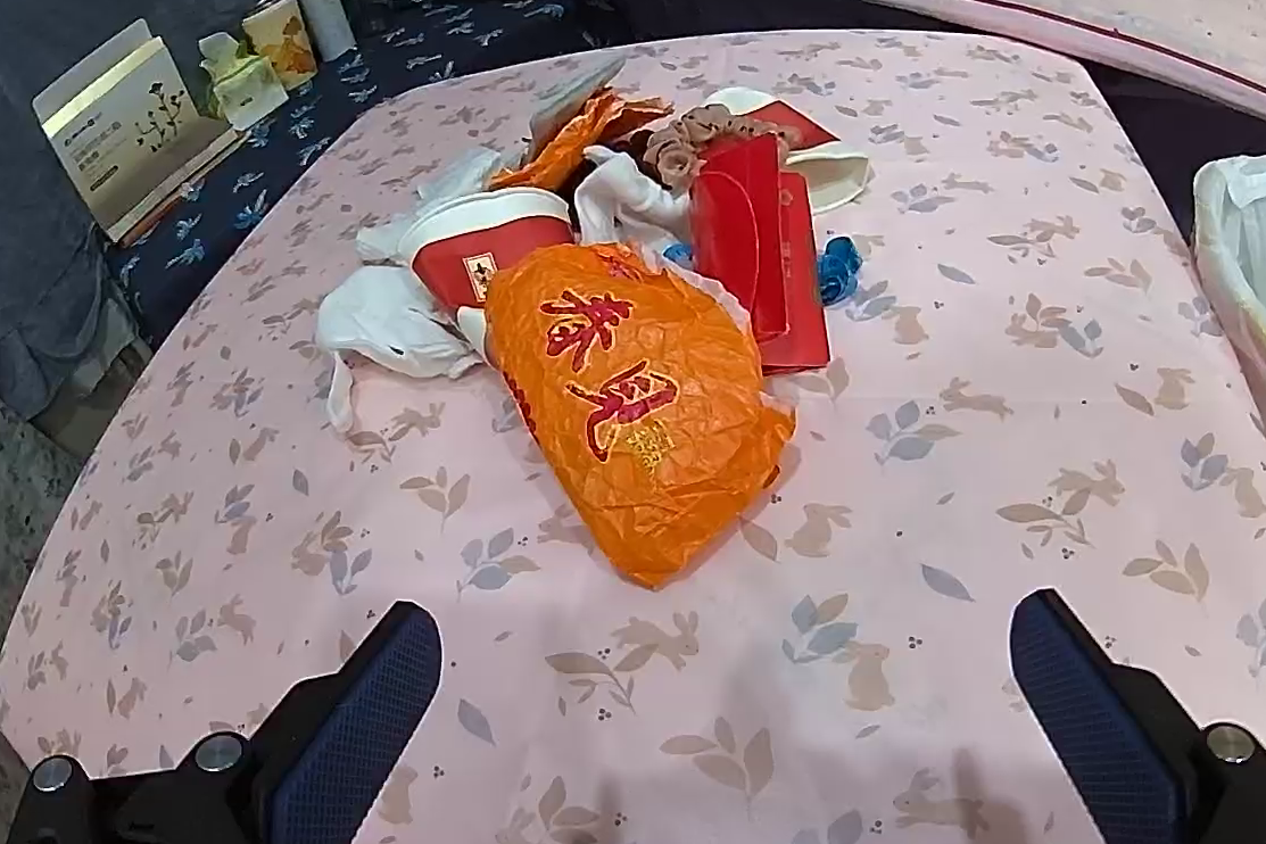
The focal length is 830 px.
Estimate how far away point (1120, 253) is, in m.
0.376
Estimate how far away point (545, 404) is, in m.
0.336
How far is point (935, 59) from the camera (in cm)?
57.0
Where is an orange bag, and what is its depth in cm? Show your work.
Pixel: (633, 378)
Endpoints: (542, 450), (744, 329)
Size in the image = √((744 − 542)² + (450 − 329)²) = 235 px
Physical size ≈ 9.3 cm
Depth = focal length × physical size ÷ size in the image = 830 × 9.3 ÷ 235 = 32.8 cm
